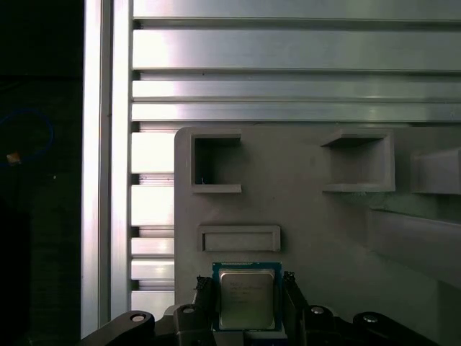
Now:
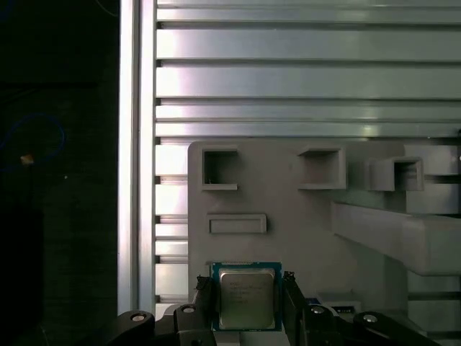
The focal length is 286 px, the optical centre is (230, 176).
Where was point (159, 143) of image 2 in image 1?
[137, 130]
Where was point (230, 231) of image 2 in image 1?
[232, 248]
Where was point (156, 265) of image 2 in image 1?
[132, 293]
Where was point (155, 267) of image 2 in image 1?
[131, 296]
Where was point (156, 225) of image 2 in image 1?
[132, 240]
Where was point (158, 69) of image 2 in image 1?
[135, 32]
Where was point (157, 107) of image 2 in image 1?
[134, 83]
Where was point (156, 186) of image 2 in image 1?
[133, 187]
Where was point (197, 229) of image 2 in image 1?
[187, 244]
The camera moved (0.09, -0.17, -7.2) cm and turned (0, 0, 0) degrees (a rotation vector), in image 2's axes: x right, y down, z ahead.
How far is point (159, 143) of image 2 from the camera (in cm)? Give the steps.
Match in image 1: (137, 130)
Lens distortion: small
Without the rotation = (137, 130) rotated by (0, 0, 0) degrees = (137, 130)
Shift in x = 137 - 159 = -22 px
Pixels from centre = 137 - 230 = -93 px
Depth = (focal length * move right - pixels from centre * move ahead) / shift = (286 * 0.09 - (-93) * (-7.2)) / (-22) = (25.74 - 669.6) / (-22) = -643.86 / (-22) = 29.3 cm
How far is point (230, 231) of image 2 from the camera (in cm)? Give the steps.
Match in image 1: (232, 248)
Lens distortion: small
Without the rotation = (232, 248) rotated by (0, 0, 0) degrees = (232, 248)
Shift in y = 248 - 231 = 17 px
Pixels from centre = 248 - 176 = 72 px
Depth = (focal length * move down - pixels from centre * move ahead) / shift = (286 * (-0.17) - 72 * (-7.2)) / 17 = (-48.62 - (-518.4)) / 17 = 469.78 / 17 = 27.6 cm
